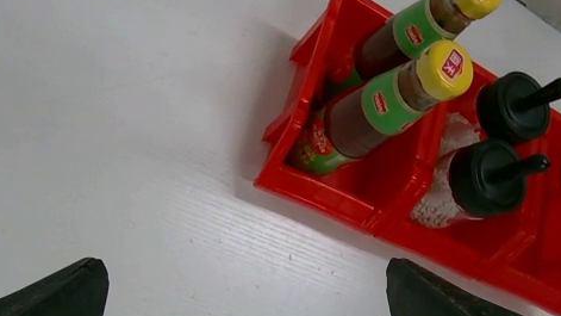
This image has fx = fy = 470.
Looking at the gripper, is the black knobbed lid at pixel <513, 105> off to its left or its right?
right

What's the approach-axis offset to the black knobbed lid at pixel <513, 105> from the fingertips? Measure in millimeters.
~238 millimeters

